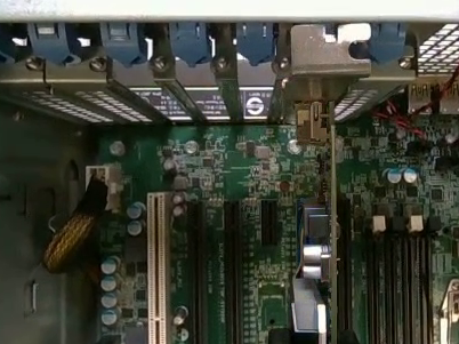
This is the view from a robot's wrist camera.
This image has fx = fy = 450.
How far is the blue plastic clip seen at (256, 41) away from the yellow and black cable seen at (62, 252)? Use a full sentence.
The segment joining the blue plastic clip seen at (256, 41) and the yellow and black cable seen at (62, 252) has a length of 11.9 centimeters.
